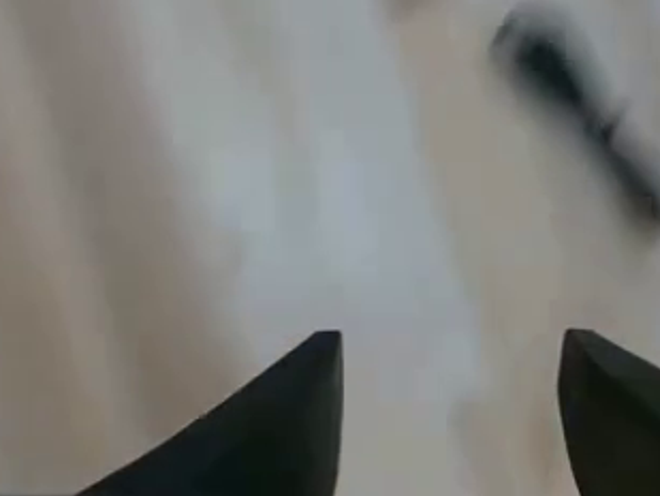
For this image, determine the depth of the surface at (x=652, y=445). About 71 millimeters.
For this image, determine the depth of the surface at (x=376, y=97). About 275 millimeters.
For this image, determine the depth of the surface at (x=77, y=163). About 248 millimeters.
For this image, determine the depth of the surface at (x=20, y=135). About 245 millimeters.
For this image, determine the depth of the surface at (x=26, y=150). About 245 millimeters.
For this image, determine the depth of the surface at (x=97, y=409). About 242 millimeters.
